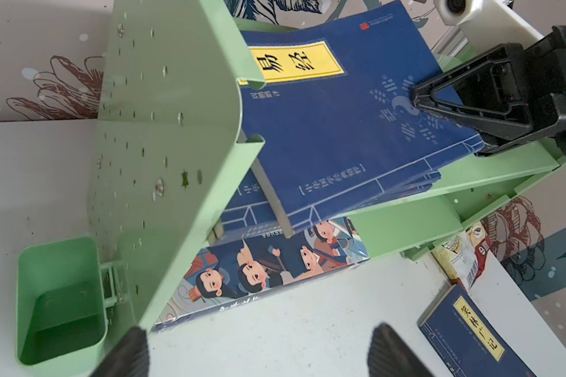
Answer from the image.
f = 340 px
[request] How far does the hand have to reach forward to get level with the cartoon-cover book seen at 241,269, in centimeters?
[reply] Around 16.3 cm
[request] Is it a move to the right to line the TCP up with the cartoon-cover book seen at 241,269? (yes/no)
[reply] No
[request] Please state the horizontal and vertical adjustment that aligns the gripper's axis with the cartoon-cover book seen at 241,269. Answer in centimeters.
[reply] Left 1.2 cm and down 14.0 cm
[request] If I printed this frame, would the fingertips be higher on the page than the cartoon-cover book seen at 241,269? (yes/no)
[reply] No
